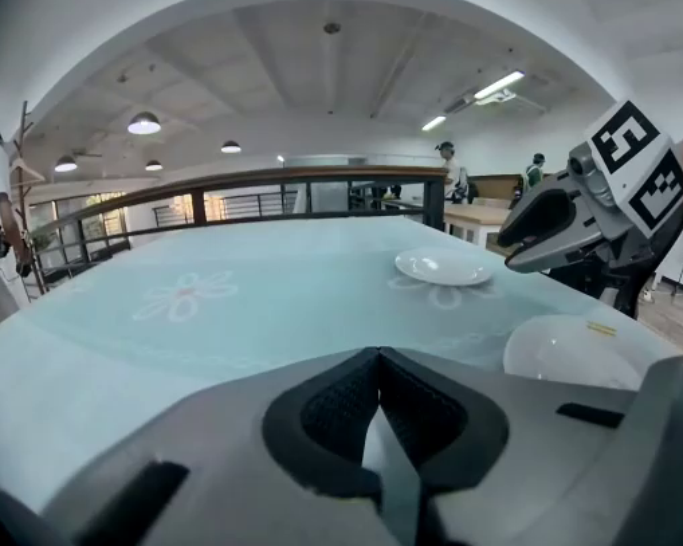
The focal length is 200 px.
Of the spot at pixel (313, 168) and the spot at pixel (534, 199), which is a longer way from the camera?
Depth comparison of the spot at pixel (313, 168) and the spot at pixel (534, 199): the farther is the spot at pixel (313, 168).
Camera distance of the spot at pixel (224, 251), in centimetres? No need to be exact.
The range from the camera to the spot at pixel (224, 251) is 45 centimeters.
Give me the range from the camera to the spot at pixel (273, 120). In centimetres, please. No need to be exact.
In this image, the depth of the spot at pixel (273, 120) is roughly 471 centimeters.
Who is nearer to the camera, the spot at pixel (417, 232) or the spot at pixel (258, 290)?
Comparing how far the spot at pixel (417, 232) and the spot at pixel (258, 290) are from the camera, the nearer is the spot at pixel (258, 290).
